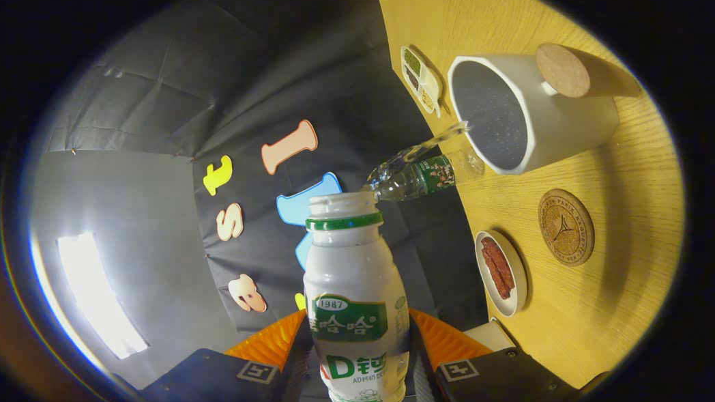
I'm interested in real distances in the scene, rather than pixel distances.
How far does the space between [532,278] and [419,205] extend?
19.04 inches

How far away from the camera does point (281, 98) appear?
835mm

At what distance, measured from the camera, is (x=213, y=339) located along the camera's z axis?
0.969 meters

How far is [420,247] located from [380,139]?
45.2 centimetres

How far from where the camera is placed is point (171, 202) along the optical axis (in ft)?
3.183

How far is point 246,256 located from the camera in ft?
3.077

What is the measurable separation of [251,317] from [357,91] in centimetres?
131.5

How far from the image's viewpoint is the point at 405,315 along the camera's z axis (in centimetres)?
10.1

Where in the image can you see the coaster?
(565, 226)

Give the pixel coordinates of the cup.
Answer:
(533, 115)

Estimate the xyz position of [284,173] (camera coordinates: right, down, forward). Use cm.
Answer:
(-29.9, -13.6, 87.7)

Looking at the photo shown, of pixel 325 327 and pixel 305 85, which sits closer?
pixel 325 327

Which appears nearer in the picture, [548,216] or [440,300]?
[548,216]

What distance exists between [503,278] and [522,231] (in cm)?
14.6

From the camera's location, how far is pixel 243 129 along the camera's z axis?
0.924m

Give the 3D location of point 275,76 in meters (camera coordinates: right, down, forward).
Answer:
(-0.331, -0.592, 0.730)

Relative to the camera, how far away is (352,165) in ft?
2.604

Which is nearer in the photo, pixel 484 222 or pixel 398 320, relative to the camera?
pixel 398 320

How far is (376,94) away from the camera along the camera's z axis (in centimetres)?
76.9
